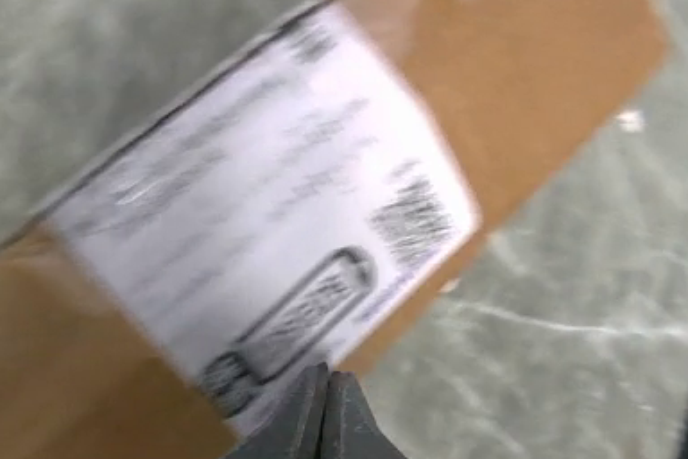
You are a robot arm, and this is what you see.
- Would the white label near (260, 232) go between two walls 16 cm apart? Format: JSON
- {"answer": true}
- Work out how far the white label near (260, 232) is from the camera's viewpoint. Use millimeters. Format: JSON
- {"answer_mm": 145}
